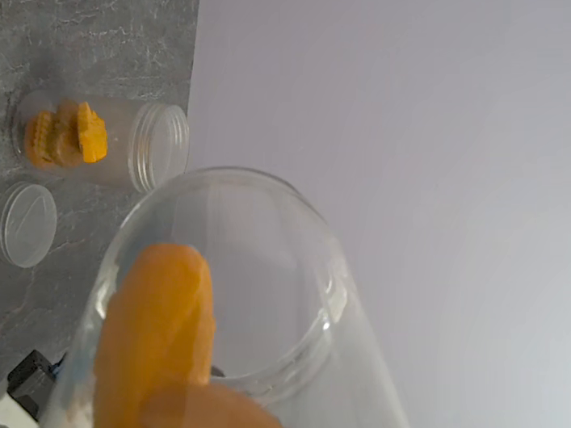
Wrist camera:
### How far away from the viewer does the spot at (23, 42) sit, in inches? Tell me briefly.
From the viewpoint of this photo, the spot at (23, 42) is 15.2 inches away.

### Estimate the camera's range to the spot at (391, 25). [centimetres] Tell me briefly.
Measured from the camera, the spot at (391, 25) is 72.5 centimetres away.

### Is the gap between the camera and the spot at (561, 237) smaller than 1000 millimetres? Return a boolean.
True

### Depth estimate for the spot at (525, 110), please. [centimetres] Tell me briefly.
Seen from the camera, the spot at (525, 110) lies at a depth of 71.0 centimetres.

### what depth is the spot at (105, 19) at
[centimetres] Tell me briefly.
The camera is separated from the spot at (105, 19) by 49.2 centimetres.

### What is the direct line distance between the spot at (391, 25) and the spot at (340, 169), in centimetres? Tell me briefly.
Measured in 3D, the distance from the spot at (391, 25) to the spot at (340, 169) is 17.9 centimetres.

